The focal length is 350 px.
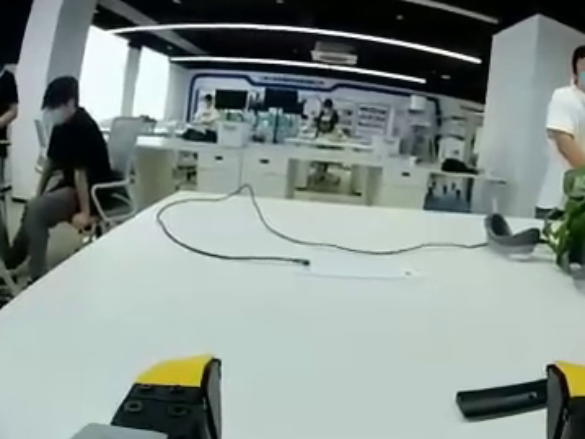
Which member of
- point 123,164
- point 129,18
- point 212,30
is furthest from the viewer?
point 212,30

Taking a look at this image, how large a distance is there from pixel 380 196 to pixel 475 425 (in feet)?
8.706

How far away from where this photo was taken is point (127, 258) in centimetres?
63.6

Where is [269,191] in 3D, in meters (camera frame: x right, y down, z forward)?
(-0.189, -0.220, 2.803)

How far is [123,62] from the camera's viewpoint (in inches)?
188.71

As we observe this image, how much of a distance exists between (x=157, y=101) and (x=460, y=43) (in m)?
4.967

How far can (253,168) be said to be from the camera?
2770 mm

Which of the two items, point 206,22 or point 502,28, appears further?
point 206,22

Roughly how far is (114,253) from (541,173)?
322.8cm

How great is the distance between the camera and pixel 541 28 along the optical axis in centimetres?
223.3

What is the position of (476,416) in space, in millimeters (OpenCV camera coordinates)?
(176, 214, 280)

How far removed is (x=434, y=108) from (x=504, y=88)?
2.110 metres

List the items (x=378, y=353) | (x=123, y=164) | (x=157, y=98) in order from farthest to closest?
1. (x=157, y=98)
2. (x=123, y=164)
3. (x=378, y=353)

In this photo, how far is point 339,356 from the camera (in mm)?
403

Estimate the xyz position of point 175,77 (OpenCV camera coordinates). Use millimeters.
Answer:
(-2180, -2356, 5420)

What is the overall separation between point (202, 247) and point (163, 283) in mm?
180

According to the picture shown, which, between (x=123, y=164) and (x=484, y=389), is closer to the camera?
(x=484, y=389)

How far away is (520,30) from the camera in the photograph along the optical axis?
2573 millimetres

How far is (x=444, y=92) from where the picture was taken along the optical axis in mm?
4913

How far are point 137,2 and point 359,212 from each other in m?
4.360

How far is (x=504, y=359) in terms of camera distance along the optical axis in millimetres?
368

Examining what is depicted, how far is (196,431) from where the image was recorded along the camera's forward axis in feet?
0.248

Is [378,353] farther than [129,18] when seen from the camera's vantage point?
No
